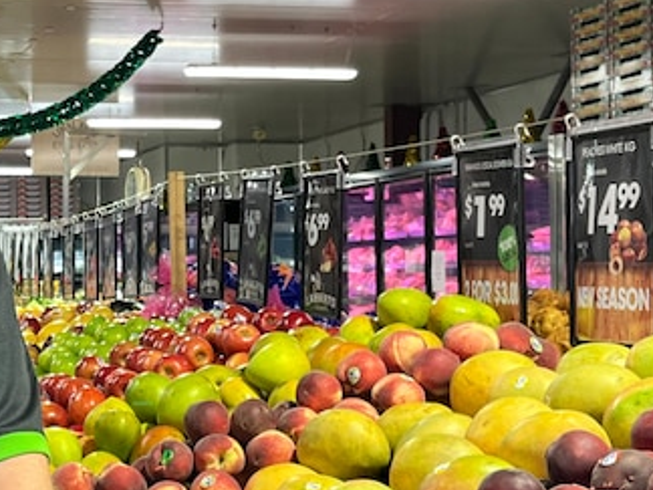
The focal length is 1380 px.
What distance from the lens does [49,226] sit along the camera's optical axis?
53.1 ft

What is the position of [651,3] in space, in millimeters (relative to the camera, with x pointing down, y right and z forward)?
(-1855, 2491, 11204)

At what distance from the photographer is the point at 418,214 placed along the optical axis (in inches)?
222

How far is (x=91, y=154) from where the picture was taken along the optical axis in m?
20.4

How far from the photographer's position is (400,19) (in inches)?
578

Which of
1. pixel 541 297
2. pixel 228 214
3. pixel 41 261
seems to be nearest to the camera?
pixel 541 297

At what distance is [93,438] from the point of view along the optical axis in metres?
3.42

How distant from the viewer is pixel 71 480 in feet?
9.41

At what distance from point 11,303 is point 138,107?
63.5 ft

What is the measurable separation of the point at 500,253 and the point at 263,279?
2.49 metres

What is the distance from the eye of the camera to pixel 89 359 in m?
4.67

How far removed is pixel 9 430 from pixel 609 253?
8.23 feet

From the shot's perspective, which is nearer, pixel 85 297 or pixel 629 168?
pixel 629 168

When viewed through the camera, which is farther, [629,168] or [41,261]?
[41,261]

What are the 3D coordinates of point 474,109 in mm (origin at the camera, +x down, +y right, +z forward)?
(-1877, 2048, 19942)

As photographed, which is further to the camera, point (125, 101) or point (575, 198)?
point (125, 101)

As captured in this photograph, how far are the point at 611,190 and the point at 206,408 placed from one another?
1.29 m

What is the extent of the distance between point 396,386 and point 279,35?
495 inches

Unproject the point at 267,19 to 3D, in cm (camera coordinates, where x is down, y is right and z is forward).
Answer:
(-231, -62, 1442)

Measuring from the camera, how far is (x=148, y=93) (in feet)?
64.0

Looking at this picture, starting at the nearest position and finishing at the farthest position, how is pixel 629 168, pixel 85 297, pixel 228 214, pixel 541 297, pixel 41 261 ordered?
pixel 629 168, pixel 541 297, pixel 228 214, pixel 85 297, pixel 41 261

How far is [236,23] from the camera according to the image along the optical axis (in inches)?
574

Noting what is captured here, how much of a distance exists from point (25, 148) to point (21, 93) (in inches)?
316
